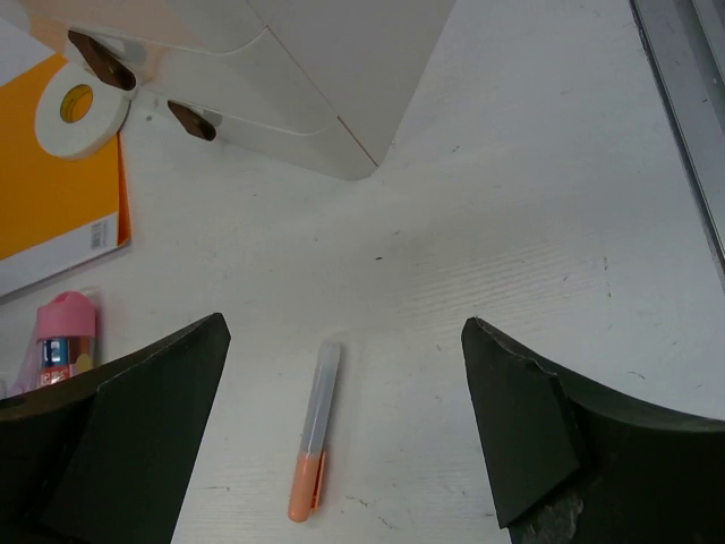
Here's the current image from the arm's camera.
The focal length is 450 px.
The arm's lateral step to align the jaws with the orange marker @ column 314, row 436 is 2.6 cm to the left.
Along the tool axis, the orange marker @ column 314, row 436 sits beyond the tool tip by 2.2 cm.
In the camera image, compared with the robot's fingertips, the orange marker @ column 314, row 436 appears lower.
